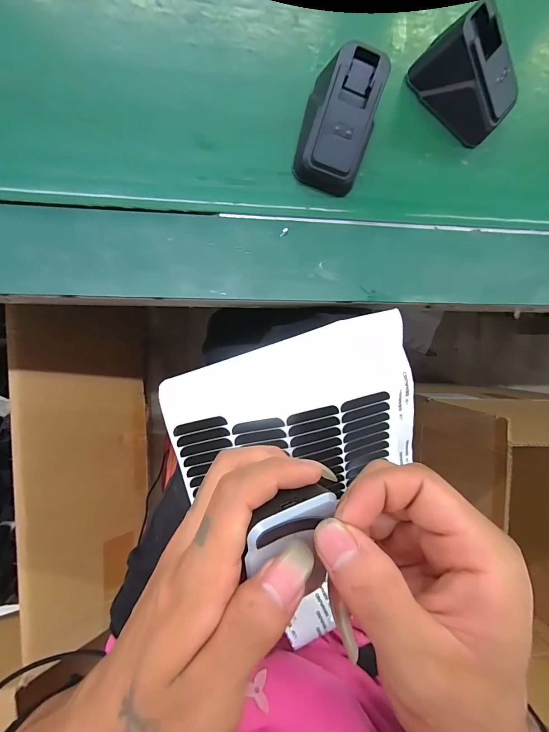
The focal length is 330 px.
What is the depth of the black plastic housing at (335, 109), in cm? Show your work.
Edge pixels: (362, 43), (314, 188)
Actual size ≈ 9.3 cm
Size in the image = sqrt((362 - 314)^2 + (188 - 43)^2) = 153 px
Distance from the camera = focal length * actual size / size in the image = 330 * 9.3 / 153 = 20.1 cm
